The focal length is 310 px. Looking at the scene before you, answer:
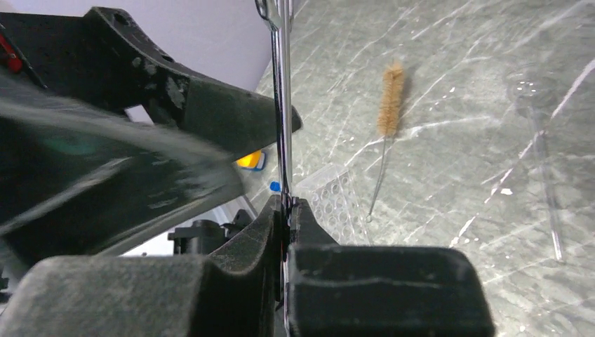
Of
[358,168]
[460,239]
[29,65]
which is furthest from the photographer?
[358,168]

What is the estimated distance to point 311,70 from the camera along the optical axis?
1.773ft

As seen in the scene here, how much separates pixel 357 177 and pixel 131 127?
1.161 ft

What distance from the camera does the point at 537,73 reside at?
290 mm

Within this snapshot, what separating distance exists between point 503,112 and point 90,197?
1.139 ft

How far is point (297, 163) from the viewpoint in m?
0.514

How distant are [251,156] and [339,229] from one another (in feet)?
0.720

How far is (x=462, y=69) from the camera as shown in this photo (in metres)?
0.345

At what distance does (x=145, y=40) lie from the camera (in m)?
0.162

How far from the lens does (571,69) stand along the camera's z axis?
27.2cm

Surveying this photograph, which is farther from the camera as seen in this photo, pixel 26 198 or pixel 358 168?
pixel 358 168

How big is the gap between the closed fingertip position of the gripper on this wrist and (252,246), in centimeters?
6.4

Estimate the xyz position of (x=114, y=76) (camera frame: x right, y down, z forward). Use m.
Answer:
(-0.100, -0.048, 0.159)

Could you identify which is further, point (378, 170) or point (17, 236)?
point (378, 170)

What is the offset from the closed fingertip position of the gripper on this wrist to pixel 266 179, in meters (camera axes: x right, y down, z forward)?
(-0.061, 0.004, 0.416)

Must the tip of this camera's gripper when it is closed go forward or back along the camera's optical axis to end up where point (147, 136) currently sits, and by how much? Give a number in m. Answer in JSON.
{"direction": "back", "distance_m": 0.063}

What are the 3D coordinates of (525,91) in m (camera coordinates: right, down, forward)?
(0.218, -0.074, 0.295)

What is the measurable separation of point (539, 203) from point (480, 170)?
0.057 meters

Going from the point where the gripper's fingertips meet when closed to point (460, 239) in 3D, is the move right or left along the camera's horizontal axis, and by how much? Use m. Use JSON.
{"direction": "right", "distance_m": 0.166}

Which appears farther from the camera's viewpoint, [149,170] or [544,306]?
[544,306]

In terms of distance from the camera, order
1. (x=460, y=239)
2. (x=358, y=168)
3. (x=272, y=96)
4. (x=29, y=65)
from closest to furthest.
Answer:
1. (x=29, y=65)
2. (x=460, y=239)
3. (x=358, y=168)
4. (x=272, y=96)

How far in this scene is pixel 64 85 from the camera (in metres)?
0.135

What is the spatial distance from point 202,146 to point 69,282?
0.059m

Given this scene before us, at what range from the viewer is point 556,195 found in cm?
26.1

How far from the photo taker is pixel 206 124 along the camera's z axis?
0.156 metres

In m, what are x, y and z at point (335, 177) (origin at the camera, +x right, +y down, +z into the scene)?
(0.048, 0.016, 0.446)

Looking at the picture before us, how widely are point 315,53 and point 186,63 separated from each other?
249 millimetres
